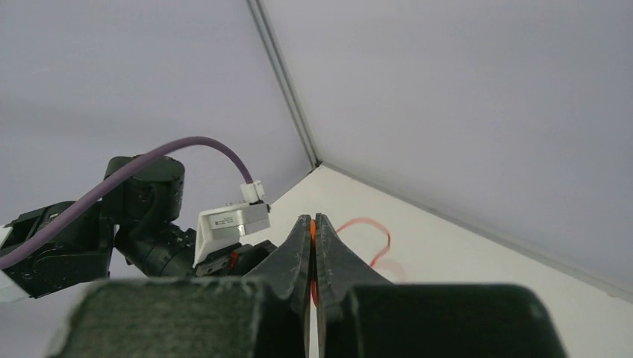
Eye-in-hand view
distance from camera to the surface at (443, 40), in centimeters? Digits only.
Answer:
47.6
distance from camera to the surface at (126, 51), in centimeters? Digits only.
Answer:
63.2
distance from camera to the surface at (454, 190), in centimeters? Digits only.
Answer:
64.8
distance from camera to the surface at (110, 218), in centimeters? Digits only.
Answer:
30.9
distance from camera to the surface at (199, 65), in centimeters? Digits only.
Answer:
72.8
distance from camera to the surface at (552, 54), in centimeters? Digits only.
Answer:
38.4
